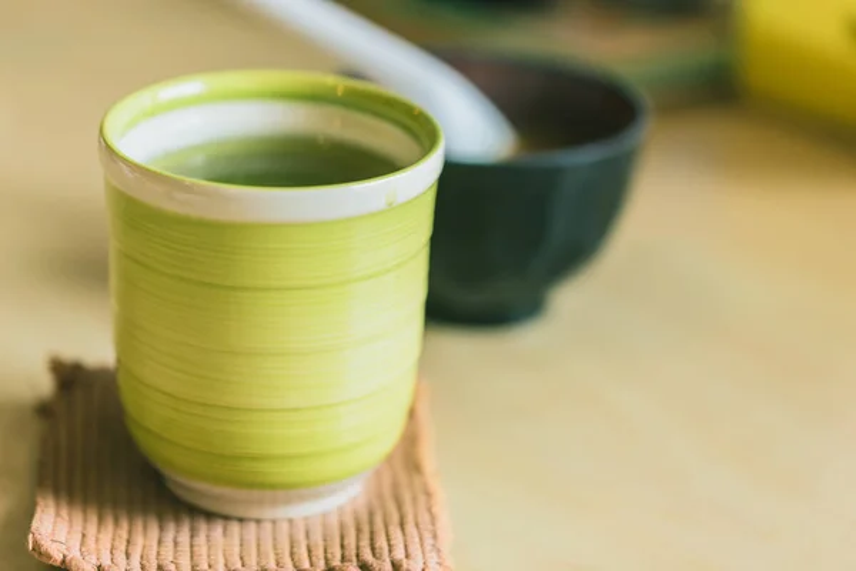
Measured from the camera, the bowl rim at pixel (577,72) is 56 cm away.
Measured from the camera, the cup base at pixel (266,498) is 39 cm away.
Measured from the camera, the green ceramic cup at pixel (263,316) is 37 cm away.
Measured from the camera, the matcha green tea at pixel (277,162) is 41 cm away.
